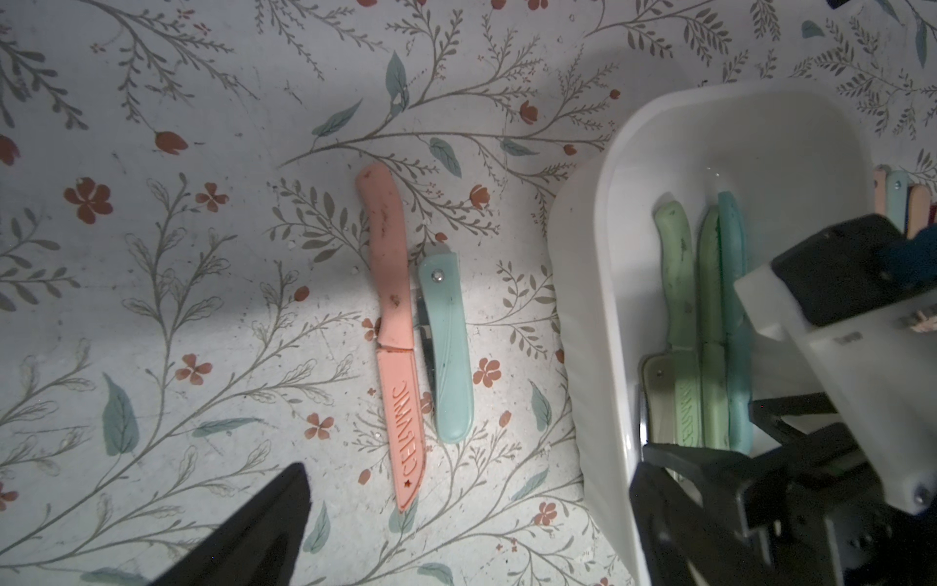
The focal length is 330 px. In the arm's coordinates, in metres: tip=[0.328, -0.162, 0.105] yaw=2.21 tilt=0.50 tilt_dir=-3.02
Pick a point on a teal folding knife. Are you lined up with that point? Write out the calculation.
Teal folding knife: pixel (448, 355)
Where the gripper would land: (427, 386)
Gap right in the picture ≈ 0.010 m
Gap up in the picture ≈ 0.017 m
Picture right, in the arm's axes = (cos(yaw), sin(yaw)) = (cos(2.21), sin(2.21)) = (-0.597, 0.803)
Picture up, in the arm's axes = (-sin(yaw), cos(yaw)) = (-0.803, -0.597)
Move = gap right · picture right + gap up · picture up = 0.010 · (-0.597, 0.803) + 0.017 · (-0.803, -0.597) = (-0.020, -0.002) m
New position = tip + move = (0.328, -0.162) + (-0.020, -0.002) = (0.308, -0.164) m
Distance to move = √((-0.020)² + (-0.002)²) = 0.02010 m
Lined up (within 0.02 m)? 0.02010 ≥ 0.02, so no
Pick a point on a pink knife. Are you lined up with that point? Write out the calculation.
Pink knife: pixel (390, 315)
Where the gripper would land: (427, 386)
Gap right in the picture ≈ -0.019 m
Gap up in the picture ≈ 0.038 m
Picture right, in the arm's axes = (cos(yaw), sin(yaw)) = (cos(2.21), sin(2.21)) = (-0.597, 0.803)
Picture up, in the arm's axes = (-sin(yaw), cos(yaw)) = (-0.803, -0.597)
Move = gap right · picture right + gap up · picture up = -0.019 · (-0.597, 0.803) + 0.038 · (-0.803, -0.597) = (-0.019, -0.038) m
New position = tip + move = (0.328, -0.162) + (-0.019, -0.038) = (0.309, -0.200) m
Distance to move = √((-0.019)² + (-0.038)²) = 0.042 m
Lined up (within 0.02 m)? 0.042 ≥ 0.02, so no
